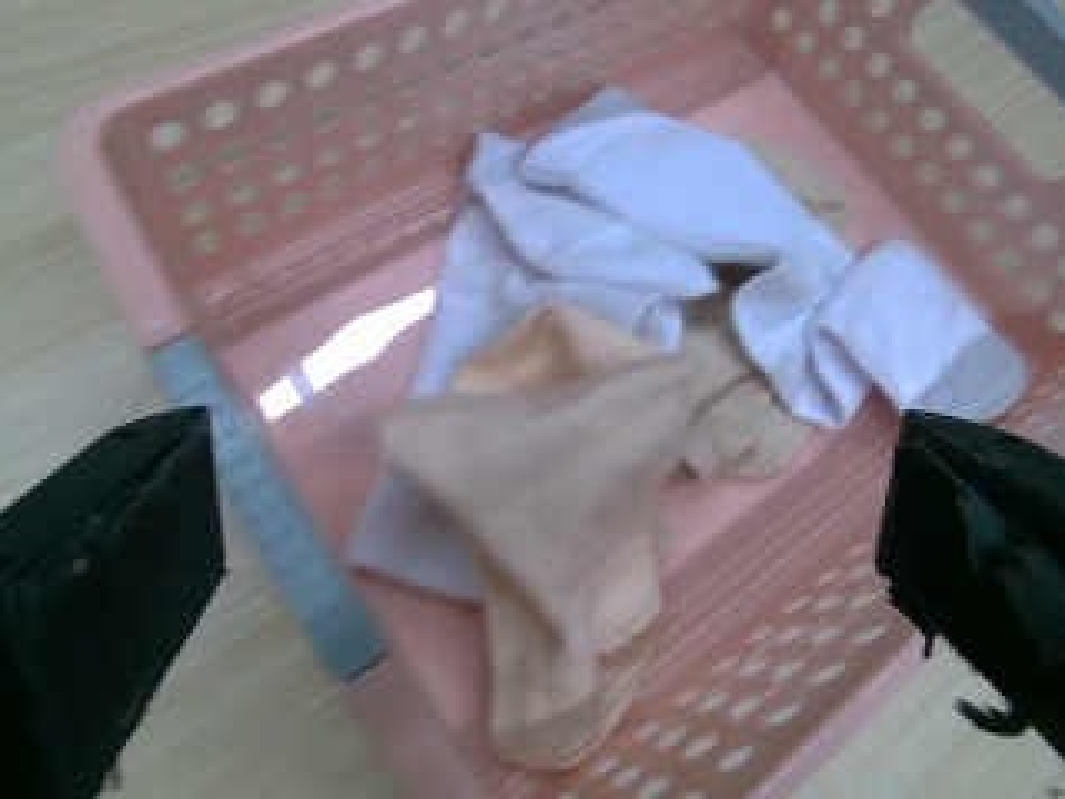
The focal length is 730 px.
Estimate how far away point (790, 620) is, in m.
0.208
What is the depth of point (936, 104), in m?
0.274
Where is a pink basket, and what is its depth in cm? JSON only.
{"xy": [267, 164], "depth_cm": 21.6}
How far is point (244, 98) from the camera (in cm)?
19.1
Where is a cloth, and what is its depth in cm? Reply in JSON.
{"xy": [540, 487], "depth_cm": 17.9}
